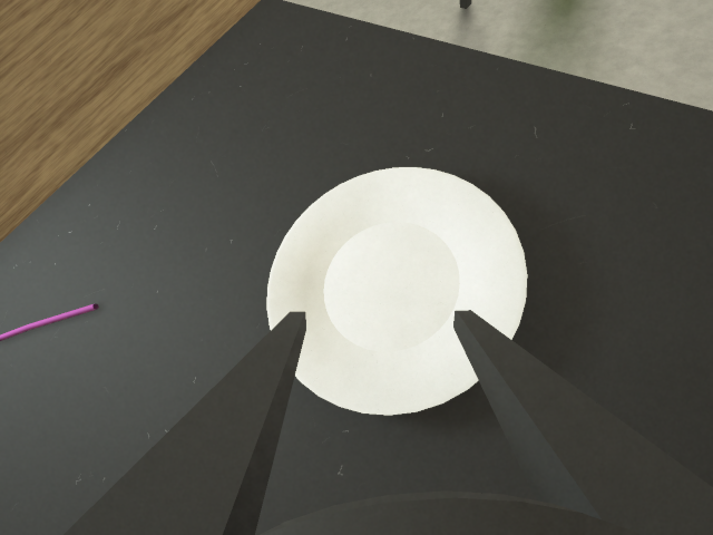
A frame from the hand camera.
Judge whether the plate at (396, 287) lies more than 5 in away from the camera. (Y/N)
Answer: Y
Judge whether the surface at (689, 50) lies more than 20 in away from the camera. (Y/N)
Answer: Y
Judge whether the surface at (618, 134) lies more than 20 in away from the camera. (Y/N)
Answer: N
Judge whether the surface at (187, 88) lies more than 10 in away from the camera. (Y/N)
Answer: Y
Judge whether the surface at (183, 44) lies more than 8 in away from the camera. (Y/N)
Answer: Y
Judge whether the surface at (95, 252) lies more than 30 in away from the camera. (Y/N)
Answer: N
